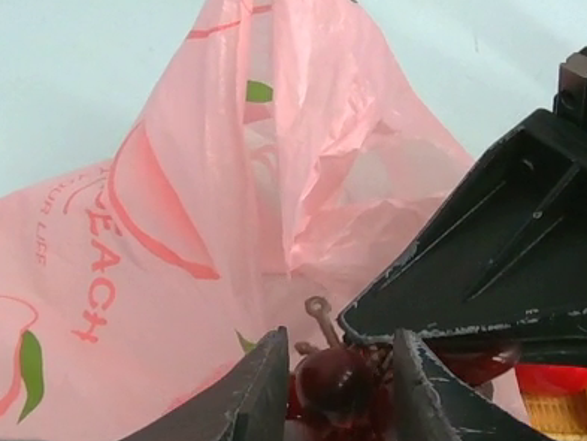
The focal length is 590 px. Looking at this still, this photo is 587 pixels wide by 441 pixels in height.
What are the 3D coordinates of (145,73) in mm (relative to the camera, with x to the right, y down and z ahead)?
(-125, -124, 524)

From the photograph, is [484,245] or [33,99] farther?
[33,99]

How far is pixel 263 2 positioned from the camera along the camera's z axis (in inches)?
9.13

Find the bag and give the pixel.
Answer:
[163,244]

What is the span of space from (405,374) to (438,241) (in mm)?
67

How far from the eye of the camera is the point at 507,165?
0.177m

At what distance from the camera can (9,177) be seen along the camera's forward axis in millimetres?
464

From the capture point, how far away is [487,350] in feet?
0.517

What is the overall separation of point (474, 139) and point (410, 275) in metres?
0.415

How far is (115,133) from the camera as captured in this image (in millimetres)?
495

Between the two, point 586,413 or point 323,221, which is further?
point 586,413

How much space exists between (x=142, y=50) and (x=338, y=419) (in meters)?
0.461

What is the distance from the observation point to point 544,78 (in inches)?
23.86

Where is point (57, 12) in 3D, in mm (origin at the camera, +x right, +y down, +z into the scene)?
(-202, -177, 539)

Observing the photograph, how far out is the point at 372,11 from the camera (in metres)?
0.604

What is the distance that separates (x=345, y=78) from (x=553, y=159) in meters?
0.093

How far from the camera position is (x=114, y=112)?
0.503 metres

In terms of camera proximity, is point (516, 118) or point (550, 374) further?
point (516, 118)
